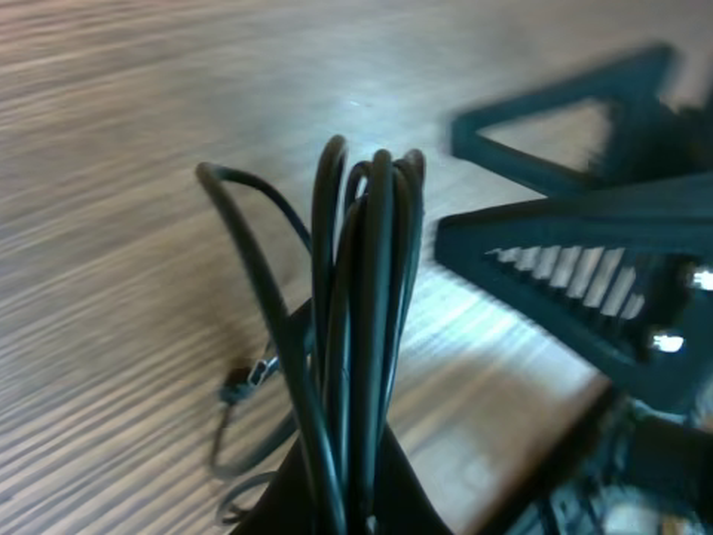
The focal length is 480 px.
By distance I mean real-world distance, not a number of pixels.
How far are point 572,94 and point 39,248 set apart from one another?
205mm

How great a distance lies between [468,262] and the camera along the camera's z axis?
0.14 meters

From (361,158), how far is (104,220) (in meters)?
0.13

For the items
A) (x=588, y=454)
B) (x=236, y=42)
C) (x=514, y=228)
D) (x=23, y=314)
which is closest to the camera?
(x=514, y=228)

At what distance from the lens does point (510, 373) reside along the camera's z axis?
0.34m

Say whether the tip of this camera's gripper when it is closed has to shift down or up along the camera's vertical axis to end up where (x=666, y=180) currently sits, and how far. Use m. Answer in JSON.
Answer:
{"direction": "up", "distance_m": 0.054}

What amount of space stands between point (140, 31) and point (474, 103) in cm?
19.7

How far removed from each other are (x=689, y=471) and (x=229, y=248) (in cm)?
34.7

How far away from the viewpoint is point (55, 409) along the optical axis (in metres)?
0.19

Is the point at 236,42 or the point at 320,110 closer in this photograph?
the point at 236,42

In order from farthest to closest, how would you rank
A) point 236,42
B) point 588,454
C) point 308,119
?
point 588,454
point 308,119
point 236,42

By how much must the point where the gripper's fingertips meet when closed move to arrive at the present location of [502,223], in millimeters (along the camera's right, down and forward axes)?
(40, -45, 30)

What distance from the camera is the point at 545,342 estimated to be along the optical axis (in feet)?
1.19

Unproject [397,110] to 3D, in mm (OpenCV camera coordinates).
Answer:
(23, -88, 272)

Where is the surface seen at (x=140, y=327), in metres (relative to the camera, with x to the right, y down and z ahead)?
(-0.092, 0.025, 0.202)

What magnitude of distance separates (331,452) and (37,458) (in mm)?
173

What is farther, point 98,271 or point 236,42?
point 236,42

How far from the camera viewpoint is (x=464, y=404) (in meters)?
0.32

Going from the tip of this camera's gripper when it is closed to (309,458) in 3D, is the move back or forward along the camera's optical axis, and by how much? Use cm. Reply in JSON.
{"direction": "back", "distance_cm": 2.5}

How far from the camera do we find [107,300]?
195 mm

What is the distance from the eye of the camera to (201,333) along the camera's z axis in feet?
0.71

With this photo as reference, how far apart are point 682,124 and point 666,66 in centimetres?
2.2

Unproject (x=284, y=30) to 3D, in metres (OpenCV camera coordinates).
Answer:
(-0.035, -0.114, 0.231)

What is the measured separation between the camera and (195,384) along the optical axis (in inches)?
8.53

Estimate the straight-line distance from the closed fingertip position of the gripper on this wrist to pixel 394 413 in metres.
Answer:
0.20

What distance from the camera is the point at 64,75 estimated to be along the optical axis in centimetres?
18.2
